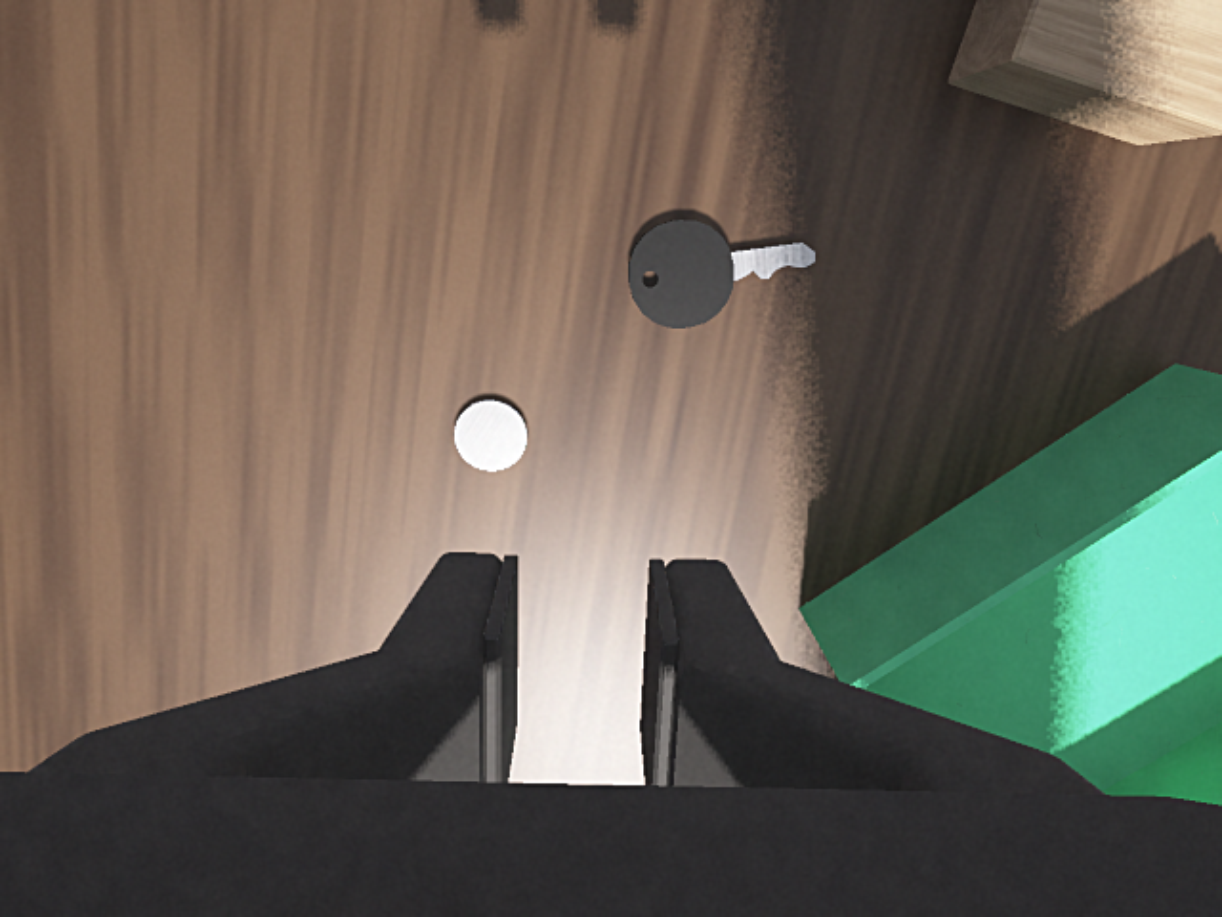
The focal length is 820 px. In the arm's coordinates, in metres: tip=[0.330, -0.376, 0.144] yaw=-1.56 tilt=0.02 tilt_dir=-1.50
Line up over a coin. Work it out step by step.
Coin: at (491, 434)
Spot straight below the gripper: (577, 413)
Gap right in the picture ~ -0.023 m
Gap up in the picture ~ -0.006 m
Picture right, in the arm's axes = (cos(yaw), sin(yaw)) = (cos(-1.56), sin(-1.56)) = (0.011, -1.000)
Picture up, in the arm's axes = (-sin(yaw), cos(yaw)) = (1.000, 0.011)
Move = gap right * picture right + gap up * picture up = -0.023 * (0.011, -1.000) + (-0.006) * (1.000, 0.011) = (-0.006, 0.023) m
New position = tip + move = (0.330, -0.376) + (-0.006, 0.023) = (0.324, -0.353) m
Length of the move = sqrt((-0.006)**2 + 0.023**2) = 0.024 m
Lined up to begin with (within 0.02 m)? 0.024 >= 0.02, so no
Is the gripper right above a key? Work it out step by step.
Key: at (697, 272)
Spot straight below the gripper: (577, 413)
Gap right in the picture ~ 0.028 m
Gap up in the picture ~ 0.038 m
Picture right, in the arm's axes = (cos(yaw), sin(yaw)) = (cos(-1.56), sin(-1.56)) = (0.011, -1.000)
Picture up, in the arm's axes = (-sin(yaw), cos(yaw)) = (1.000, 0.011)
Move = gap right * picture right + gap up * picture up = 0.028 * (0.011, -1.000) + 0.038 * (1.000, 0.011) = (0.038, -0.028) m
New position = tip + move = (0.330, -0.376) + (0.038, -0.028) = (0.368, -0.404) m
Length of the move = sqrt(0.038**2 + (-0.028)**2) = 0.047 m
Lined up (within 0.02 m)? 0.047 >= 0.02, so no
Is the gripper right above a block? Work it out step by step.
Block: at (1100, 63)
Spot straight below the gripper: (577, 413)
Gap right in the picture ~ 0.104 m
Gap up in the picture ~ 0.083 m
Picture right, in the arm's axes = (cos(yaw), sin(yaw)) = (cos(-1.56), sin(-1.56)) = (0.011, -1.000)
Picture up, in the arm's axes = (-sin(yaw), cos(yaw)) = (1.000, 0.011)
Move = gap right * picture right + gap up * picture up = 0.104 * (0.011, -1.000) + 0.083 * (1.000, 0.011) = (0.084, -0.103) m
New position = tip + move = (0.330, -0.376) + (0.084, -0.103) = (0.414, -0.479) m
Length of the move = sqrt(0.084**2 + (-0.103)**2) = 0.133 m
Lined up (within 0.02 m)? 0.133 >= 0.02, so no
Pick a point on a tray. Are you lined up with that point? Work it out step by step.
Tray: at (1085, 627)
Spot straight below the gripper: (577, 413)
Gap right in the picture ~ 0.146 m
Gap up in the picture ~ -0.059 m
Picture right, in the arm's axes = (cos(yaw), sin(yaw)) = (cos(-1.56), sin(-1.56)) = (0.011, -1.000)
Picture up, in the arm's axes = (-sin(yaw), cos(yaw)) = (1.000, 0.011)
Move = gap right * picture right + gap up * picture up = 0.146 * (0.011, -1.000) + (-0.059) * (1.000, 0.011) = (-0.057, -0.147) m
New position = tip + move = (0.330, -0.376) + (-0.057, -0.147) = (0.273, -0.523) m
Length of the move = sqrt((-0.057)**2 + (-0.147)**2) = 0.158 m
Lined up (within 0.02 m)? 0.158 >= 0.02, so no
